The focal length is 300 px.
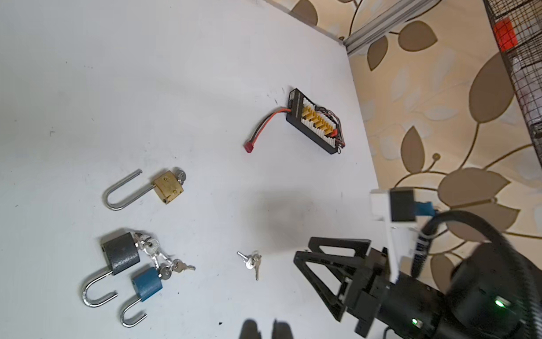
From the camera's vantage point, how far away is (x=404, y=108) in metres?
0.77

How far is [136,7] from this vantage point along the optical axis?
1.309 ft

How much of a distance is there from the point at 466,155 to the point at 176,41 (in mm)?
641

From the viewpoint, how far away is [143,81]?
377 mm

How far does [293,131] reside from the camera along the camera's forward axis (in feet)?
1.84

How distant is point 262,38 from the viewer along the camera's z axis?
0.57m

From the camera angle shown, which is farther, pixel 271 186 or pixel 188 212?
pixel 271 186

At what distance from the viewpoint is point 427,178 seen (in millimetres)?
724

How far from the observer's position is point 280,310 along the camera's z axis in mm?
429

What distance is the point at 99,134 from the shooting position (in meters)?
0.32

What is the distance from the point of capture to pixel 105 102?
0.34 metres

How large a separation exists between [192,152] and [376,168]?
57.7 cm

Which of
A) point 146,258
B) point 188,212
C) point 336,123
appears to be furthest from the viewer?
point 336,123

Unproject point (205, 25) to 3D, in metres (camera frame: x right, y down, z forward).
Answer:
(-0.105, -0.217, 0.478)

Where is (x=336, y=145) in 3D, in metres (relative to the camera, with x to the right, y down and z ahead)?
(0.137, -0.046, 0.616)

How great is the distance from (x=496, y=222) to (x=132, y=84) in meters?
0.73

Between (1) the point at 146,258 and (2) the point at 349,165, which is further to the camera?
(2) the point at 349,165

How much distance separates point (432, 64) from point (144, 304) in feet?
2.52

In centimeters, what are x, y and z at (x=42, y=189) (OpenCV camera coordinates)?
(-21.6, 1.8, 27.7)

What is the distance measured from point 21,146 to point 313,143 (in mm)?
452

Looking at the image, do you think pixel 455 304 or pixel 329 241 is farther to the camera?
pixel 329 241

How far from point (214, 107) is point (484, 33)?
619 mm

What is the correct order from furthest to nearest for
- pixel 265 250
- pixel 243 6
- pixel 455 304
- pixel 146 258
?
1. pixel 243 6
2. pixel 265 250
3. pixel 146 258
4. pixel 455 304
